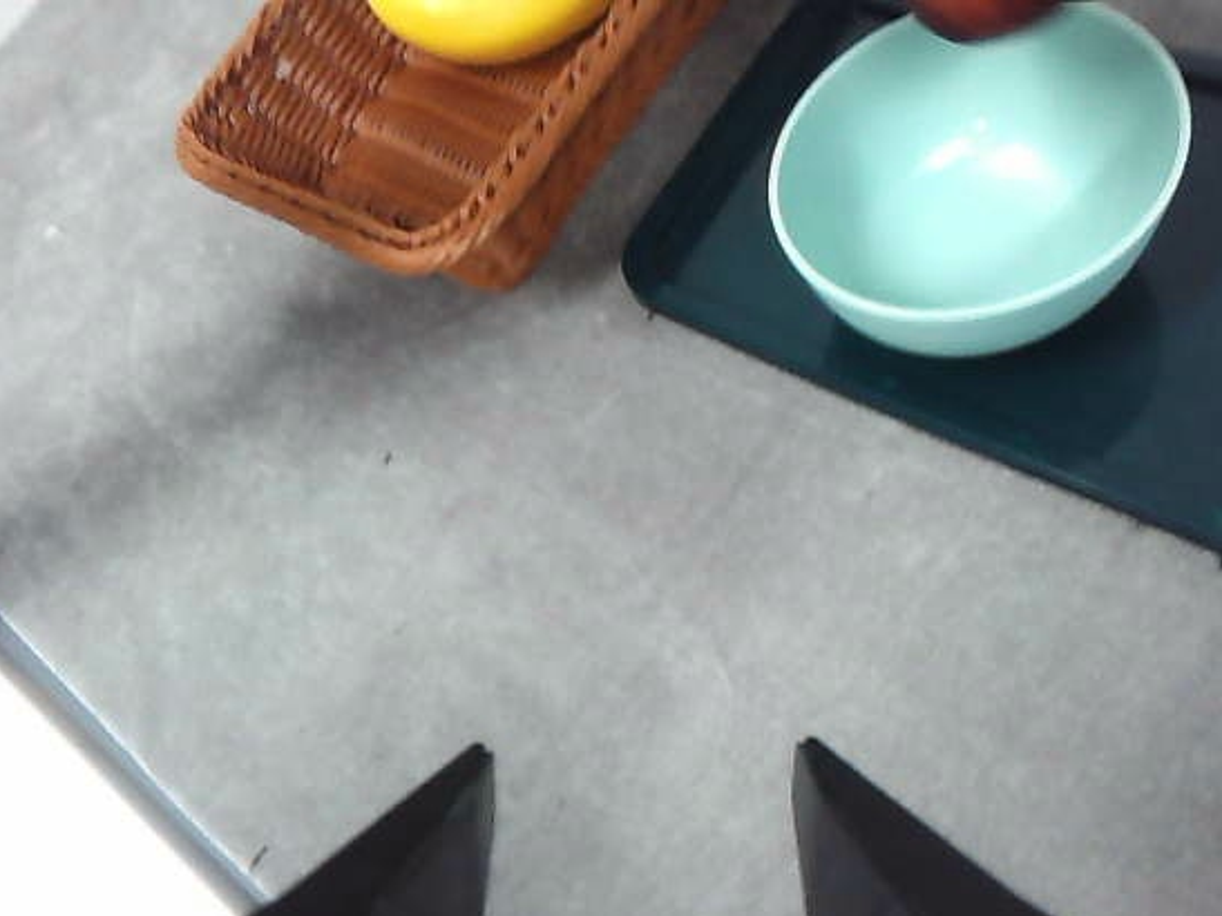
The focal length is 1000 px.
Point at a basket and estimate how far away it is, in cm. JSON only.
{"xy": [423, 157], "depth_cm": 46.5}
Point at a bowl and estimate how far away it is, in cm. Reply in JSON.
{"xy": [977, 182], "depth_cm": 35.7}
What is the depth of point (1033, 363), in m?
0.331
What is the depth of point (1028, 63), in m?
0.332
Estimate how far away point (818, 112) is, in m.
0.337
